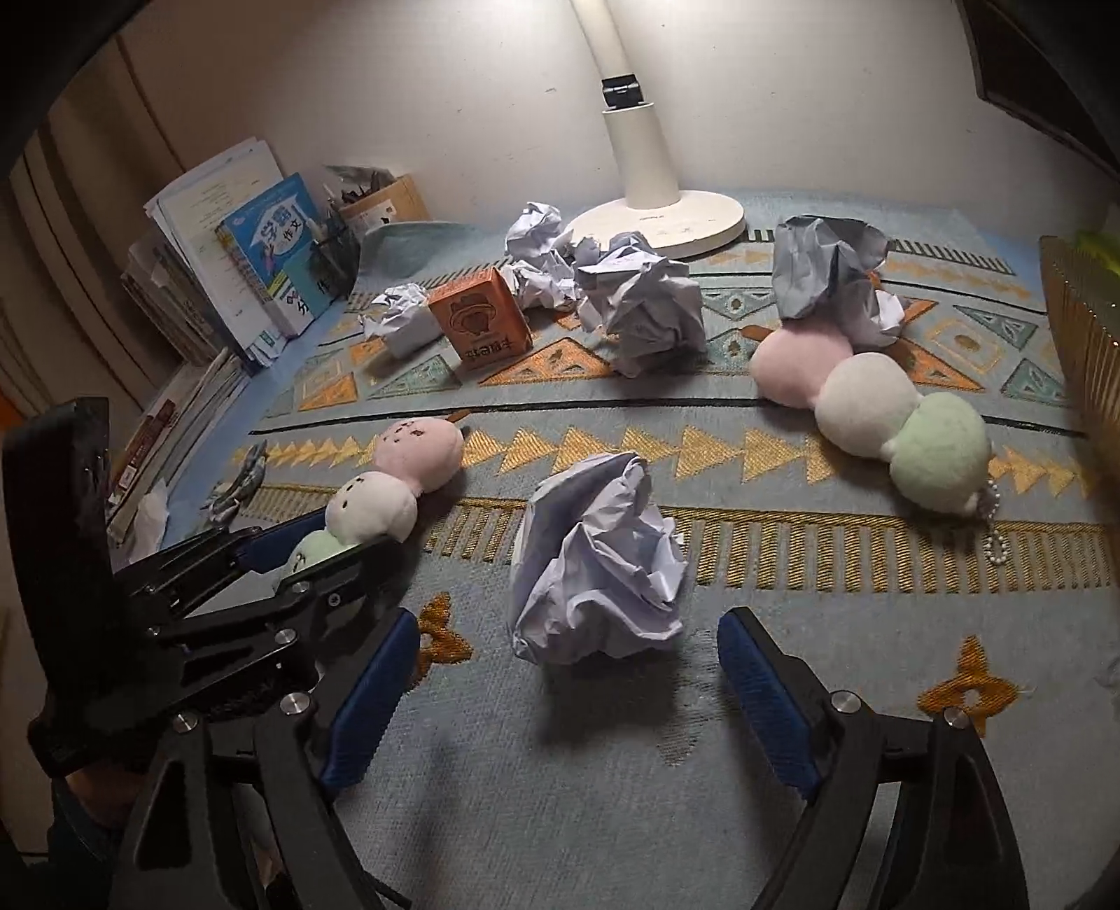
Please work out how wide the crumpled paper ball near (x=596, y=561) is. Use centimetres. roughly 4.4 centimetres
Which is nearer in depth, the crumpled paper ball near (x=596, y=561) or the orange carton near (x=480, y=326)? the crumpled paper ball
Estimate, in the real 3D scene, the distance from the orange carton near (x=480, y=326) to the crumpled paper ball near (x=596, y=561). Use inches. roughly 7.1 inches
